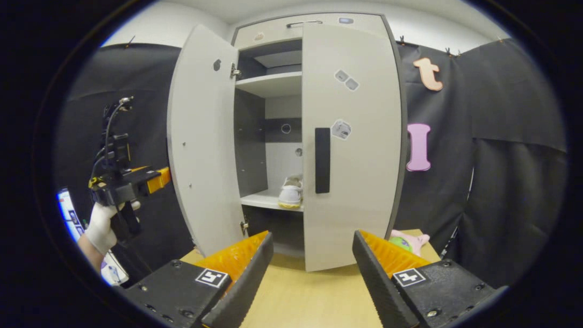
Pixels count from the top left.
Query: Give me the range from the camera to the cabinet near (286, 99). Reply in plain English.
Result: Looks like 0.724 meters.
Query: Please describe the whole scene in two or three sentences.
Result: A pale cabinet with shelves stands on a light wood surface, with its left door swung open and its right door shut. Dark curtains hang on both sides, with a letter t and a pink letter-like shape on the right. On the left a gloved hand holds another gripper device, and two gripper jaws with orange pads reach in from the bottom.
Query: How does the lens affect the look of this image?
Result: It is a wide fisheye view, with curved lines and black corners around a rounded picture.
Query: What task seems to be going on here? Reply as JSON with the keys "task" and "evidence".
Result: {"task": "using grippers to open or close a cabinet, or to handle the item inside it", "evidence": "a gripper faces a cabinet with one door open and a whitish item on a shelf, while a gloved hand holds another gripper at the left"}
